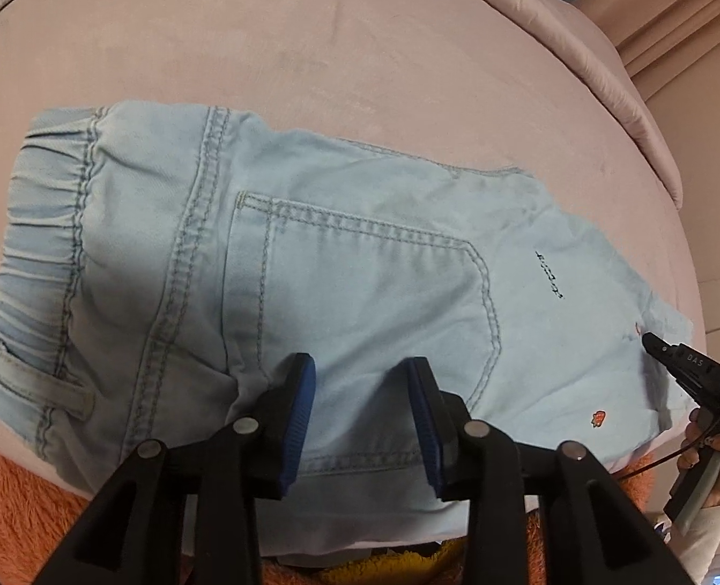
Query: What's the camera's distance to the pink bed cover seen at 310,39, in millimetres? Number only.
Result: 184
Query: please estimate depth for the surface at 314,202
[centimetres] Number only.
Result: 12.9
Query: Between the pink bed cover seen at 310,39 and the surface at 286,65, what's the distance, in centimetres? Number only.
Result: 4.3
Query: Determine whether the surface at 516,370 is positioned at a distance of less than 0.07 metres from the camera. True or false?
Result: false
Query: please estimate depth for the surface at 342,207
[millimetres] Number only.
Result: 133
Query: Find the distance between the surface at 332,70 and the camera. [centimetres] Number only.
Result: 18.2
